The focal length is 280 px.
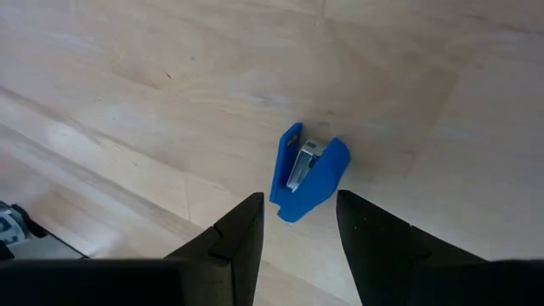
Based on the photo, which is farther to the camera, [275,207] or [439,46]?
[275,207]

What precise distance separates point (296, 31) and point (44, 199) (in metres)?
0.40

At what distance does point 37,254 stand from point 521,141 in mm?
526

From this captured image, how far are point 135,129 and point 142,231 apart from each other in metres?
0.12

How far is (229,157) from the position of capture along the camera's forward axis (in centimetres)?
14.3

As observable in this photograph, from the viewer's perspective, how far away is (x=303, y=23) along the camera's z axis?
0.301 feet

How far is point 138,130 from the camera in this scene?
0.557 feet

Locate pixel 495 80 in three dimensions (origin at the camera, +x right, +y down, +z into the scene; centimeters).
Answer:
(6.1, -2.0, 7.5)

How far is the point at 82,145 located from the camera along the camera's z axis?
0.22 m

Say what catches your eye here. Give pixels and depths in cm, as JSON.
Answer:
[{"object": "desk", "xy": [127, 93], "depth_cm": 15.6}, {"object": "blue stapler", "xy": [307, 170], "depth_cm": 10.7}]

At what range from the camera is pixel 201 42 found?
0.377 feet

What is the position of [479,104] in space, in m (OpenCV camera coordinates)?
(0.060, -0.015, 0.079)

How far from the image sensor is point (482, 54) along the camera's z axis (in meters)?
0.07

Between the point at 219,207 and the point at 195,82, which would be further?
the point at 219,207

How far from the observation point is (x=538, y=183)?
0.08 m

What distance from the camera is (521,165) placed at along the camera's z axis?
0.270 ft

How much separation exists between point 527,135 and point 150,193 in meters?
0.21

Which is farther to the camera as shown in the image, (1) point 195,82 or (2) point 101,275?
(1) point 195,82
